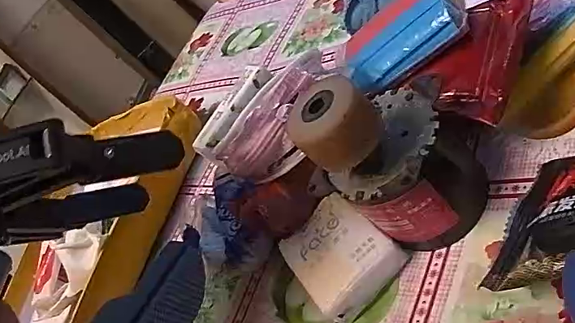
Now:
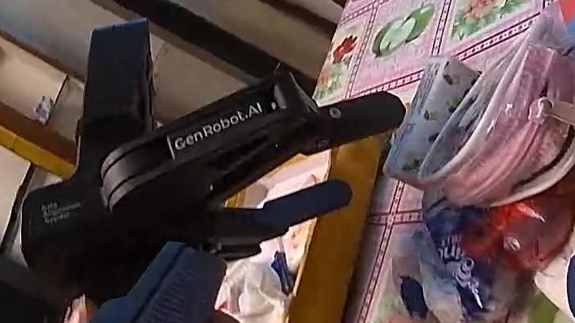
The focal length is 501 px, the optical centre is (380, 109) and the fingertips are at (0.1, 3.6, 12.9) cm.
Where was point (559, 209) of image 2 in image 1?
[302, 193]
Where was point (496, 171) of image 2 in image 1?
[250, 152]
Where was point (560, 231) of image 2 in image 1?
[302, 210]
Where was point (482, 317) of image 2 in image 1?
[239, 268]
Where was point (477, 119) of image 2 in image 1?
[246, 113]
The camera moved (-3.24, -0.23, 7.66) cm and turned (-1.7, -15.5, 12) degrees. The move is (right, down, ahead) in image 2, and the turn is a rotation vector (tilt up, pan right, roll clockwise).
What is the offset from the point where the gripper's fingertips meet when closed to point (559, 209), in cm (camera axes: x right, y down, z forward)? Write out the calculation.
Same point in image 1: (302, 193)
Lens distortion: too large to triangulate
Estimated depth ≈ 18.7 cm
Right of the camera ≈ 7.1 cm
Down from the camera ≈ 4.0 cm
Offset = (right, down, depth) − fingertips = (7.1, 4.0, 18.7) − (0.1, 3.6, 12.9) = (7.0, 0.4, 5.8) cm
Between the fingers? no
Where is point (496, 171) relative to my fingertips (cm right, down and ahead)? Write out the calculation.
Same point in image 1: (250, 152)
Lens distortion: small
Corrected for the turn = (250, 152) rotated by (1.7, 15.5, -12) degrees = (397, 147)
Parallax in x = 397 − 496 = -99 px
Pixels from centre = 397 − 380 = 17 px
Depth = (focal length × move right − pixels from centre × move ahead) ÷ parallax = (501 × (-3.24) − 17 × 7.66) ÷ (-99) = (-1623.24 − 130.22) ÷ (-99) = -1753.46 ÷ (-99) = 17.7 cm
Right of the camera = (x − centre x) × depth ÷ focal length = (496 − 380) × 17.7 ÷ 501 = 4.1 cm
Down from the camera = (y − centre y) × depth ÷ focal length = (171 − 109) × 17.7 ÷ 501 = 2.2 cm
Offset = (right, down, depth) − fingertips = (4.1, 2.2, 17.7) − (0.1, 3.6, 12.9) = (4.0, -1.4, 4.8) cm
Between the fingers? no
